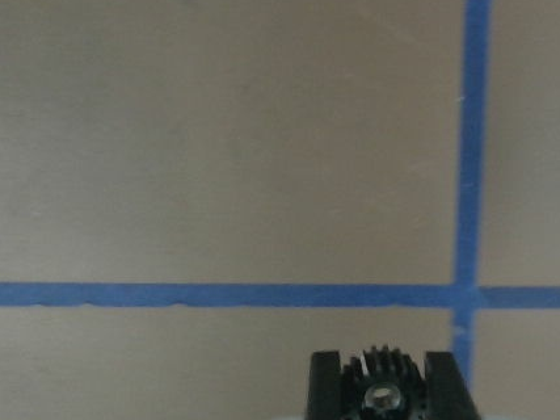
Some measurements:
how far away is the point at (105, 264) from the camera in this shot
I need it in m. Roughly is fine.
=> 0.25 meters
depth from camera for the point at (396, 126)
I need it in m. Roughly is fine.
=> 0.23 meters
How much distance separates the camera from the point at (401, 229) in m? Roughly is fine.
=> 0.24 meters
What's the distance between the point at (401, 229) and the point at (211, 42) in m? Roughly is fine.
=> 0.10 meters
